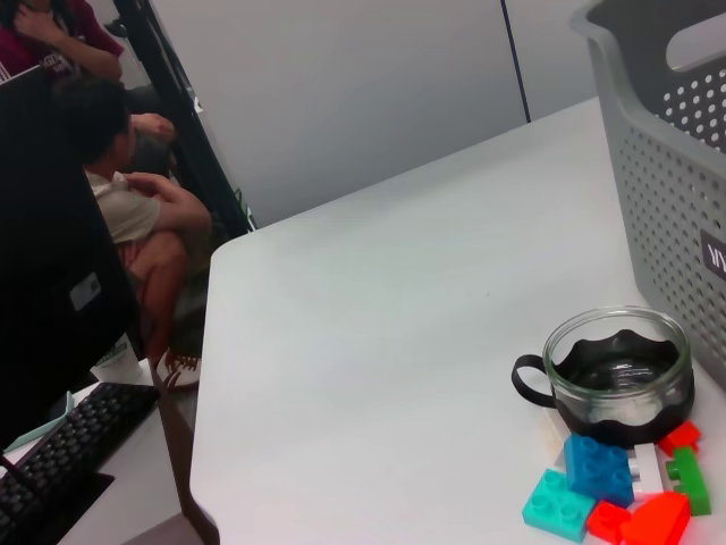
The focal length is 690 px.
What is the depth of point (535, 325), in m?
0.489
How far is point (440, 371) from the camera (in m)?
0.482
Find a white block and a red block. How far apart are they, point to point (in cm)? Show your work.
White block: pixel (643, 466), depth ≈ 35.4 cm
Red block: pixel (606, 521), depth ≈ 33.4 cm
Difference across the image ≈ 3.4 cm
Depth difference = 35.4 − 33.4 = 2.0 cm
Distance = √(difference across the image² + depth difference²) = √(3.4² + 2.0²) = 3.9 cm
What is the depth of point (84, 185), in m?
0.861
